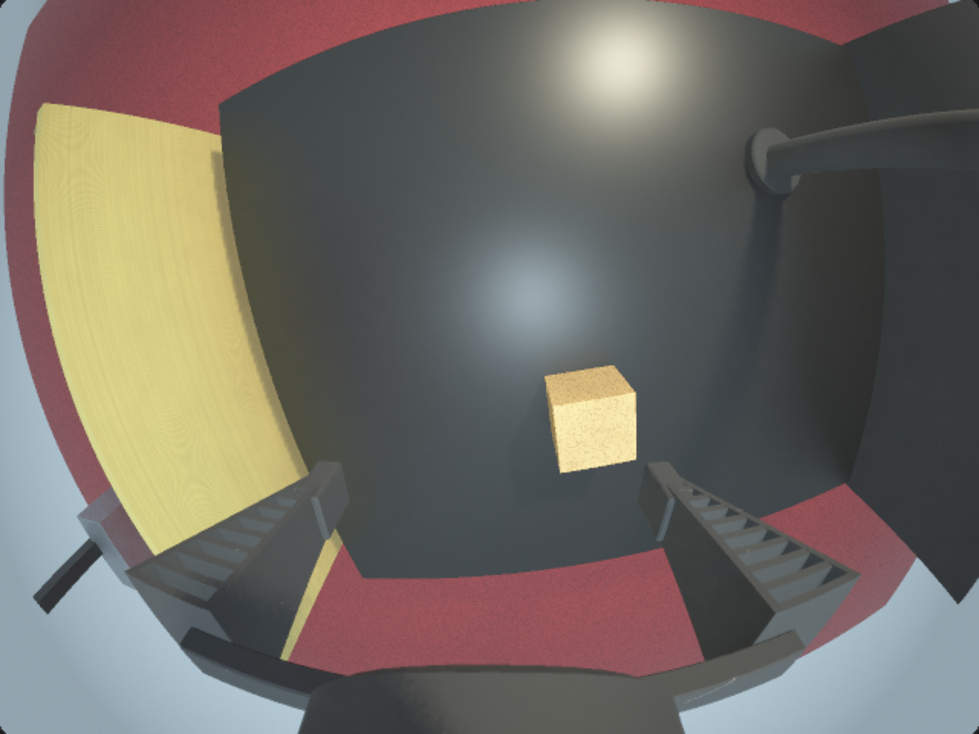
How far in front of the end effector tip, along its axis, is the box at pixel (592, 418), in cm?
approximately 25.5 centimetres
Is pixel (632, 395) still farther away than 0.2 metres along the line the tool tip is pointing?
yes
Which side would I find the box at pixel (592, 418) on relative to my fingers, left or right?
right
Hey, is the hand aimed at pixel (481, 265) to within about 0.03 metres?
no
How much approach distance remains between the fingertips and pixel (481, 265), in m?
approximately 0.344 metres
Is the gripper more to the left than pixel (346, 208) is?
no
